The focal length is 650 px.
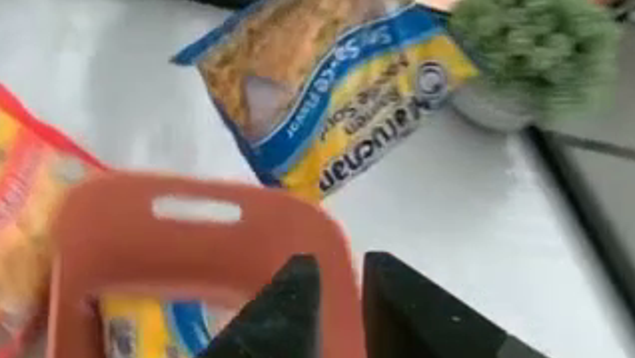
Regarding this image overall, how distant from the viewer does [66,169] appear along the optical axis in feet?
1.119

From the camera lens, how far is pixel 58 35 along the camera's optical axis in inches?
18.51

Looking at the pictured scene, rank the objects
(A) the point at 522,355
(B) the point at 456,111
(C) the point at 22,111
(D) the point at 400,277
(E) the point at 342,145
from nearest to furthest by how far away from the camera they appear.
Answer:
(A) the point at 522,355 < (D) the point at 400,277 < (E) the point at 342,145 < (C) the point at 22,111 < (B) the point at 456,111

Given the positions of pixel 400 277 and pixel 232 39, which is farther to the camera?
pixel 232 39

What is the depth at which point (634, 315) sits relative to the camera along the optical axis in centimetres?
50.0

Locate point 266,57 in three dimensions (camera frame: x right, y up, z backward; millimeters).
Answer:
(-25, 59, -312)

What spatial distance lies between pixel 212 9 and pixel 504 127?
11.09 inches

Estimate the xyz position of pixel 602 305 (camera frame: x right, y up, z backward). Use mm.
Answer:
(213, -95, -502)

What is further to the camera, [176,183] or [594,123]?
[594,123]

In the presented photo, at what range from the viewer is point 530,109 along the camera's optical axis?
0.545 meters

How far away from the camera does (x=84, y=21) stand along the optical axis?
49.4 cm

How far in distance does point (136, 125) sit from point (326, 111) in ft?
0.603

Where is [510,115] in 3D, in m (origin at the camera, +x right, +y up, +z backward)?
(0.165, 0.055, -0.568)

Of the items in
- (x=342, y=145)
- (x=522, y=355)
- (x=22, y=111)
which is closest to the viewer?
(x=522, y=355)

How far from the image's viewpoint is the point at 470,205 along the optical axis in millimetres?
524

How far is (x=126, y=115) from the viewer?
442 millimetres

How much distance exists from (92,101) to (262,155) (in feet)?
0.595

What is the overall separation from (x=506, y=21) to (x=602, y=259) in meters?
0.206

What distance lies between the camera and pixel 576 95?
0.524 meters

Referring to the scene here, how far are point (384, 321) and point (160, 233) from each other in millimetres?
261

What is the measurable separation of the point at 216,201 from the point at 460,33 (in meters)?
0.315

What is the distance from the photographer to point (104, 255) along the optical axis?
32.3 centimetres

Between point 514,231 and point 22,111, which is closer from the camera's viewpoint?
point 22,111
